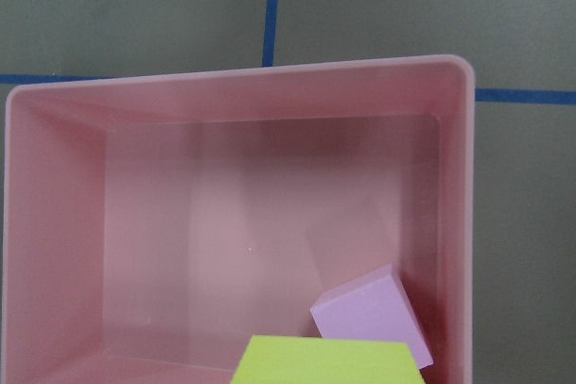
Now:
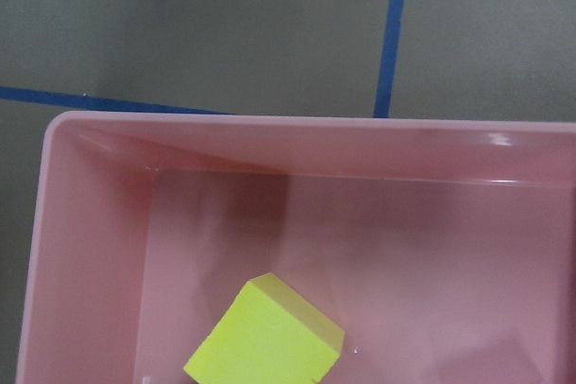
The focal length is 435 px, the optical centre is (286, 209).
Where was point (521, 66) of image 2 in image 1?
[371, 18]
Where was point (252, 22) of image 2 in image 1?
[169, 4]
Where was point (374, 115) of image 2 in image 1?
[263, 69]
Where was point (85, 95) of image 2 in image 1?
[54, 75]
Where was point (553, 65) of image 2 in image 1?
[397, 14]
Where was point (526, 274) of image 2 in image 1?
[379, 183]
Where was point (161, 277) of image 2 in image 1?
[118, 208]
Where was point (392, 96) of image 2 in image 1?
[275, 52]
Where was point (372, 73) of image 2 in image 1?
[260, 36]
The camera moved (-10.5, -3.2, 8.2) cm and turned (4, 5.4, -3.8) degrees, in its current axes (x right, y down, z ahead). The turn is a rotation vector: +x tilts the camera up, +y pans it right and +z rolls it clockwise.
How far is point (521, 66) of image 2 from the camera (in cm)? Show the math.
Match in image 1: (371, 18)
Lens distortion: small
Corrected for the turn = (371, 18) rotated by (-4, -5.4, 3.8) degrees = (338, 60)
Shift in x = 338 - 521 = -183 px
Pixels from centre = 338 - 286 = 52 px
Depth = (focal length × move right - pixels from centre × move ahead) / shift = (435 × (-10.5) - 52 × 8.2) / (-183) = (-4567.5 - 426.4) / (-183) = -4993.9 / (-183) = 27.3 cm
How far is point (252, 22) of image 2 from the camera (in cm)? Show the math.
Match in image 1: (169, 4)
Lens distortion: small
Corrected for the turn = (169, 4) rotated by (-4, -5.4, 3.8) degrees = (141, 26)
Shift in x = 141 - 252 = -111 px
Pixels from centre = 141 - 286 = -145 px
Depth = (focal length × move right - pixels from centre × move ahead) / shift = (435 × (-10.5) - (-145) × 8.2) / (-111) = (-4567.5 - (-1189)) / (-111) = -3378.5 / (-111) = 30.4 cm
